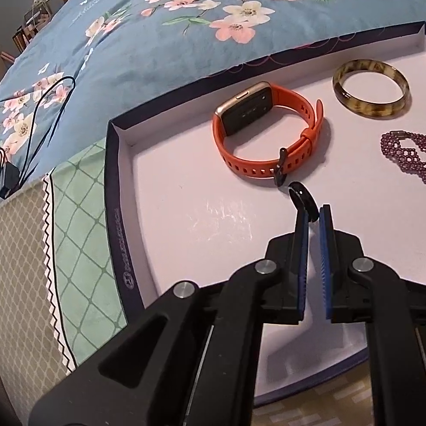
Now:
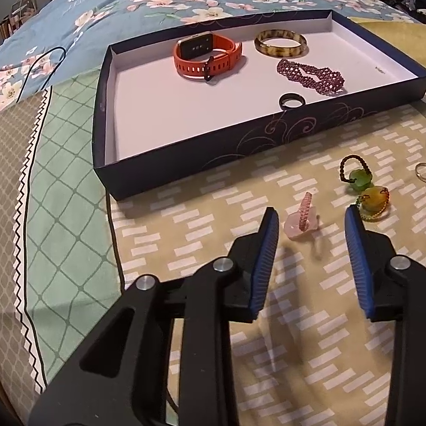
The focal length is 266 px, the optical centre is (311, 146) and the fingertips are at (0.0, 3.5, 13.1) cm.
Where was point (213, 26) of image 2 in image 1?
[266, 65]
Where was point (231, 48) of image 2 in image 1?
[308, 117]
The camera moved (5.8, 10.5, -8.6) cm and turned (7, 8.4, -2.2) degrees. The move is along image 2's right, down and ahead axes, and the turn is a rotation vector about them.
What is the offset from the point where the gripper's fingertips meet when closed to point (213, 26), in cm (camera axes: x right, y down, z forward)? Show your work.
Match in image 1: (266, 65)
Lens distortion: too large to triangulate
Depth by eye ≈ 27.2 cm
Right of the camera ≈ -11.5 cm
Down from the camera ≈ -14.1 cm
From the fingertips = (right, down, depth) - fingertips = (-11.5, -14.1, 27.2) - (0.0, 3.5, 13.1) = (-11.5, -17.6, 14.1) cm
Is that point where the fingertips would close? no
